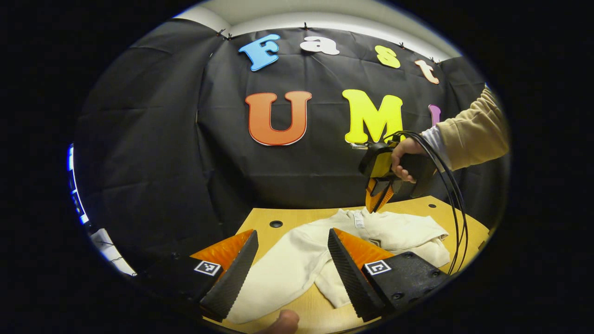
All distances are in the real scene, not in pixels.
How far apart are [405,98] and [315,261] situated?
930 millimetres

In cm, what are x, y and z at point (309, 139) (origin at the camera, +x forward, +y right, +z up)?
(62.8, 5.7, 15.4)

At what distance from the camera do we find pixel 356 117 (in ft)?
1.925

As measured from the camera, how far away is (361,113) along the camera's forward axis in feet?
1.907

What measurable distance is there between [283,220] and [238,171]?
32.6 centimetres

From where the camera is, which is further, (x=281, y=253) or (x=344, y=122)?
(x=344, y=122)

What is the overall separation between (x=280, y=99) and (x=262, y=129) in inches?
7.11

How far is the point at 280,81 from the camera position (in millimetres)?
587

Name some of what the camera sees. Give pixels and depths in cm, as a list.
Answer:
- collar [371, 218]: 53.5 cm

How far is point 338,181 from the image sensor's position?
2.147 feet

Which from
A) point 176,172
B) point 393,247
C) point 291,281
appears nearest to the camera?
point 291,281

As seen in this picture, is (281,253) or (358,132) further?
(358,132)

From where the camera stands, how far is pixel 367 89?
0.561 m

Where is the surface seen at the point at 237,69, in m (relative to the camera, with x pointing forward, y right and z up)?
(0.566, -0.310, 0.612)

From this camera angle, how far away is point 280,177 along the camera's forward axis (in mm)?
659

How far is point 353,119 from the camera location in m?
0.591

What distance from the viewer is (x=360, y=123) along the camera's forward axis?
1.937 feet

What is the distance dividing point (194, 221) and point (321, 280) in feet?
2.199
